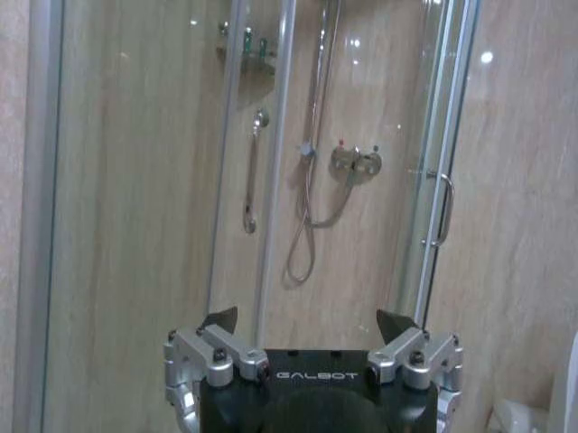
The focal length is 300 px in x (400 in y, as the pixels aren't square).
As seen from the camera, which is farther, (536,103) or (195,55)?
(536,103)

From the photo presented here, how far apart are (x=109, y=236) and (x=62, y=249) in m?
0.118

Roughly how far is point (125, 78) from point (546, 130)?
1382 millimetres

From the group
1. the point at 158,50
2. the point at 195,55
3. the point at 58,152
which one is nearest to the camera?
the point at 58,152

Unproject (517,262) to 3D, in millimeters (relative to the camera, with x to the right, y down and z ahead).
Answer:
(838, 116, 1088)

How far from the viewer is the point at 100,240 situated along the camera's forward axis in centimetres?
69.0

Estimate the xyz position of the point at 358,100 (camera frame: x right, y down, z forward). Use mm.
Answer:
(260, -359, 1170)

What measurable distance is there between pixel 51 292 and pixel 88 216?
0.444 ft

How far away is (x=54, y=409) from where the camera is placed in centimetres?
62.5

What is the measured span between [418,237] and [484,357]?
2.018ft

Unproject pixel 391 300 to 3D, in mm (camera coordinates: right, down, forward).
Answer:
(383, 234, 1141)

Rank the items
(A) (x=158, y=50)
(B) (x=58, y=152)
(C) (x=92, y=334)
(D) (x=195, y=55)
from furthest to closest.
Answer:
(D) (x=195, y=55), (A) (x=158, y=50), (C) (x=92, y=334), (B) (x=58, y=152)

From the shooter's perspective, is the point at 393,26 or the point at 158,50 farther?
the point at 393,26

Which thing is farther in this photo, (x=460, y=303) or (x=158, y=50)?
(x=460, y=303)

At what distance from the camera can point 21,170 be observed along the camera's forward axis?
1.691 feet

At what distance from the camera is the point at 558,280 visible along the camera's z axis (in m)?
1.074

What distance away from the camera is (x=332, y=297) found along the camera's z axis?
1.182m

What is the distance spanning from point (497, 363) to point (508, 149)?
1.984ft

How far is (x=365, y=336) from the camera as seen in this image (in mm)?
1163

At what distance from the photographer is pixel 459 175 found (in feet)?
3.607

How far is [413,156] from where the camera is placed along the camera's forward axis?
3.740ft

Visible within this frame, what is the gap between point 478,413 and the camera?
1115mm

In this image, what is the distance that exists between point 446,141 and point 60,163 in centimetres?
88.1
